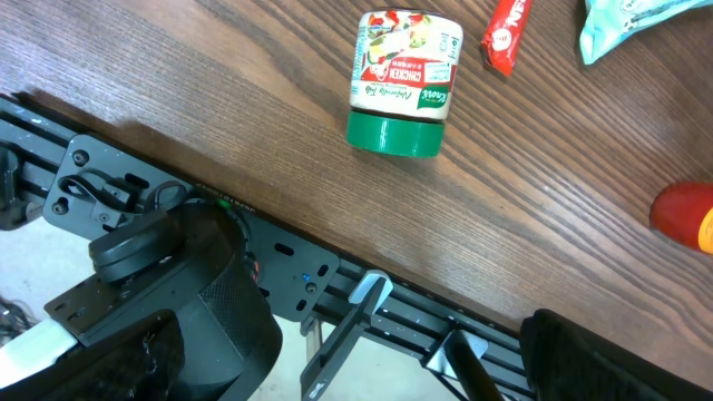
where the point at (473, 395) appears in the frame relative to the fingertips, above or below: below
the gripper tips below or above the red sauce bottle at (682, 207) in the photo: below
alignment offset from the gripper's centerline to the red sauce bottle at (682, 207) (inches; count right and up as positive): 11, -3
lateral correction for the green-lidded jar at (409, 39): right
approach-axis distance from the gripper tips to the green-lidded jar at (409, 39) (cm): 16
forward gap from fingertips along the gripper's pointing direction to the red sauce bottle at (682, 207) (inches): 8
